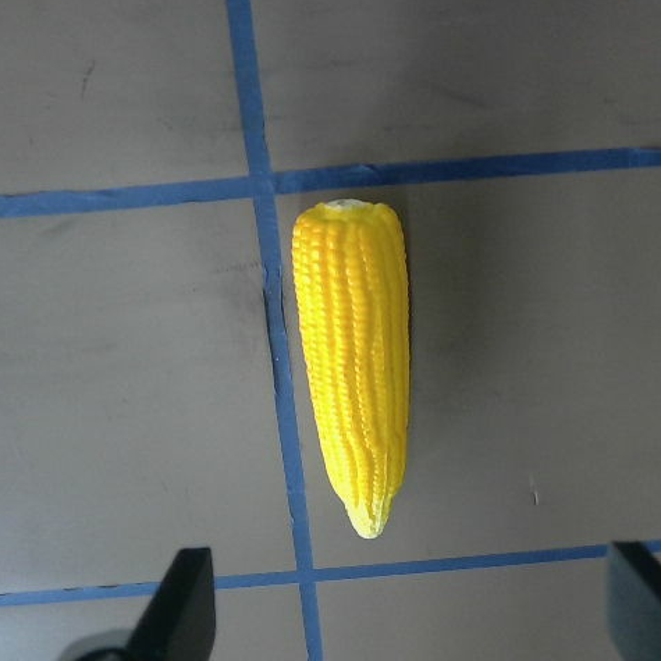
Would you say the corn at (354, 362) is wider than 1 inch?
(a) No
(b) Yes
b
distance camera the corn at (354, 362)
(a) 11.2 inches
(b) 5.1 inches
(c) 7.6 inches
(d) 16.6 inches
a
